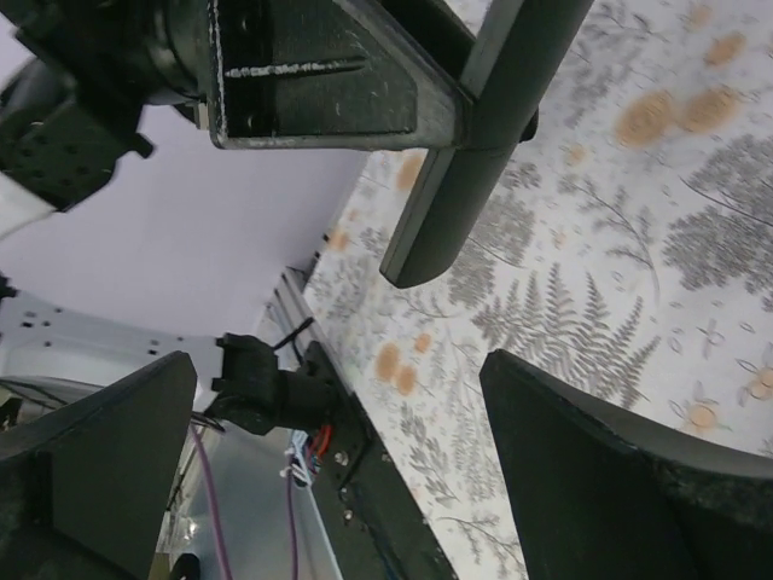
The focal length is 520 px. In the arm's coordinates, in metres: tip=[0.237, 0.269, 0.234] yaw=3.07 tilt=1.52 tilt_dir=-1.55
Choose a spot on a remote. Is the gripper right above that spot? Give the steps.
Remote: pixel (476, 145)
Spot straight below the gripper: (743, 472)
Error right in the picture: about 0.052 m (measured in the arm's xy plane; from this camera angle, the point appears left of the landing spot)
Error up in the picture: about 0.048 m
Picture right, in the arm's axes = (cos(yaw), sin(yaw)) = (cos(3.07), sin(3.07)) = (-0.997, 0.072)
Picture up, in the arm's axes = (-sin(yaw), cos(yaw)) = (-0.072, -0.997)
Move = error right * picture right + error up * picture up = 0.052 * (-0.997, 0.072) + 0.048 * (-0.072, -0.997) = (-0.055, -0.044) m
New position = tip + move = (0.237, 0.269) + (-0.055, -0.044) = (0.182, 0.225) m
Distance to move = sqrt((-0.055)^2 + (-0.044)^2) = 0.070 m
Lined up (within 0.02 m)? 0.070 >= 0.02, so no
